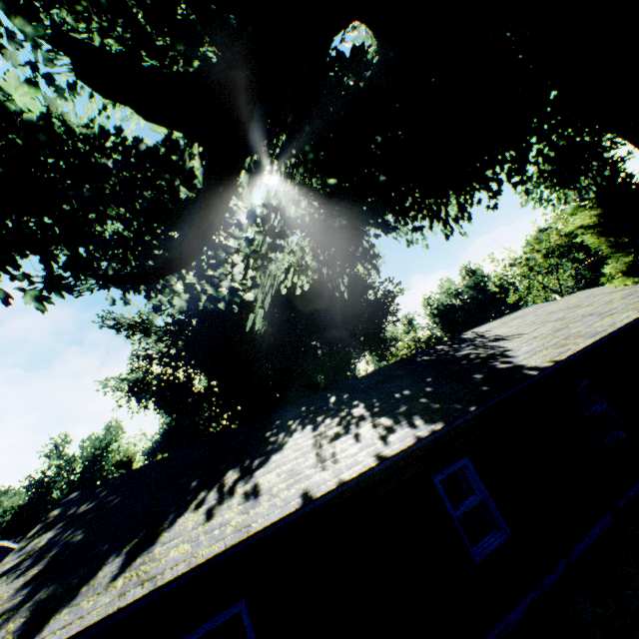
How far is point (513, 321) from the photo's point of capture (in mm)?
14062

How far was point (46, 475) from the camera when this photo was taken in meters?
66.9

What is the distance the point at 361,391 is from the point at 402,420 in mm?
3607

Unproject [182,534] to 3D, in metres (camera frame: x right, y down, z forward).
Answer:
(-2.06, 3.23, 4.79)

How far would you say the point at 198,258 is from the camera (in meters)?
4.59

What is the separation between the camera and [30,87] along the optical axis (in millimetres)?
4477

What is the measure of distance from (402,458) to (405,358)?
722cm

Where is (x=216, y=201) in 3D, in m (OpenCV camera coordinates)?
(-1.35, -1.54, 4.16)

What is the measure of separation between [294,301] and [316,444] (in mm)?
18039

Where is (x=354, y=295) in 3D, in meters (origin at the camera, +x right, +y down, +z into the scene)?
(2.60, -1.80, 23.45)

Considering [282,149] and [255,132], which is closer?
[255,132]

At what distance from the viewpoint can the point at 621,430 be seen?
855 cm

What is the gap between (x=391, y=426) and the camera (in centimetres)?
641

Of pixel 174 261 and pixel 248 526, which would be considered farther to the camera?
pixel 248 526

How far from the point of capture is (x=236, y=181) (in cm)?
437

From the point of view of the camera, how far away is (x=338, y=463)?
5.50m

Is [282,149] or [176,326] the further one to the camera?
[176,326]

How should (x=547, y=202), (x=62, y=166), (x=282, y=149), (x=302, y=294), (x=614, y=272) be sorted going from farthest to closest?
(x=614, y=272) > (x=302, y=294) > (x=547, y=202) > (x=62, y=166) > (x=282, y=149)

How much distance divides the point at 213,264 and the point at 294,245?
9639 millimetres

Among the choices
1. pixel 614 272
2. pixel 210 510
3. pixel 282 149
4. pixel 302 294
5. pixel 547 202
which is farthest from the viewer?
pixel 614 272

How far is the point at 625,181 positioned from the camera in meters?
26.4

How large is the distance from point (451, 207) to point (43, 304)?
1333cm

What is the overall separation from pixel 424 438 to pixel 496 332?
29.6 ft
